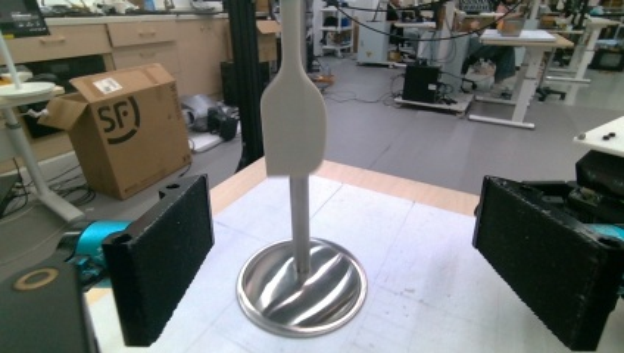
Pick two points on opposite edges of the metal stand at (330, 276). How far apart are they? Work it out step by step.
True size ≈ 13.2 cm
Opposite edges: (271, 245), (365, 295)
Size in pixels = sqrt((365 - 271)^2 + (295 - 245)^2) = 106 px
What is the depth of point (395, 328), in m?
0.316
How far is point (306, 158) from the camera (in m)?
0.255
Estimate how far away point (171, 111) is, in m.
1.848
